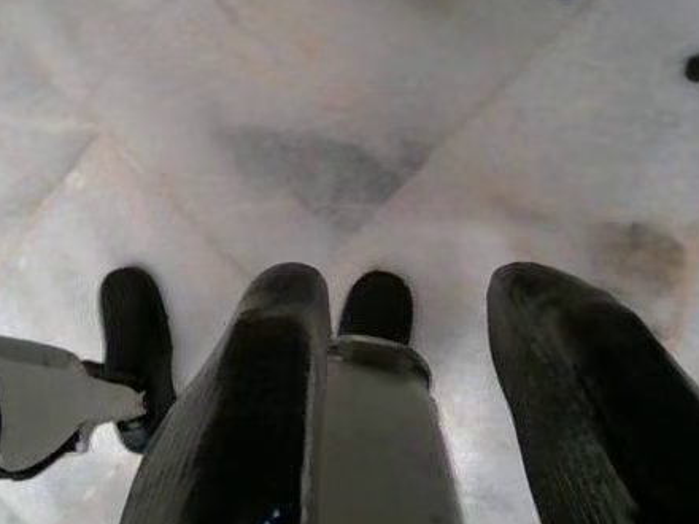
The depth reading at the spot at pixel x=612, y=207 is 63 cm.
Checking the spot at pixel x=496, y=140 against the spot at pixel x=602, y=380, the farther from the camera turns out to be the spot at pixel x=496, y=140.
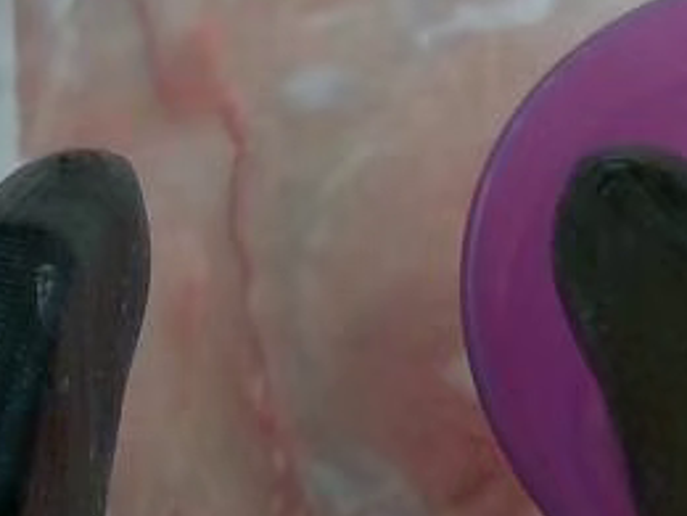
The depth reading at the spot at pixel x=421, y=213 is 22 cm.
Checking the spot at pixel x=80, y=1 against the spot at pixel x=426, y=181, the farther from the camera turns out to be the spot at pixel x=80, y=1.
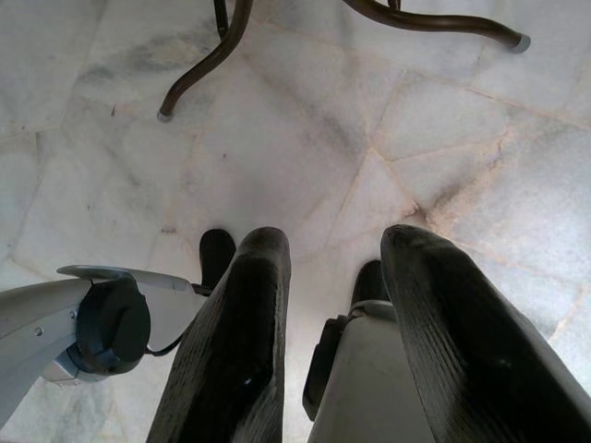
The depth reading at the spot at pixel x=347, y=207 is 65 cm.
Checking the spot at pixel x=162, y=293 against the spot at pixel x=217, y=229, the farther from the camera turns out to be the spot at pixel x=217, y=229.
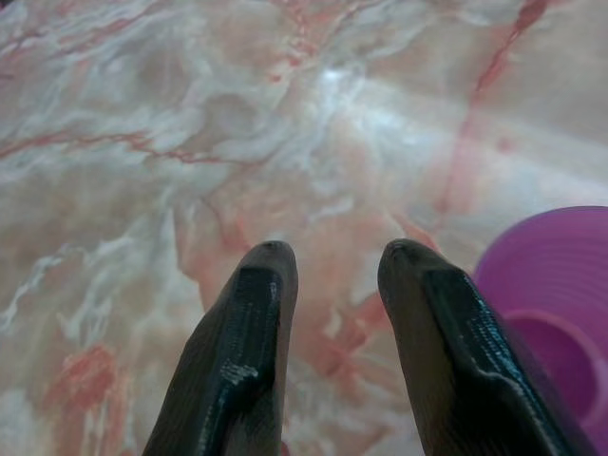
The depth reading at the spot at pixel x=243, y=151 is 30 cm.
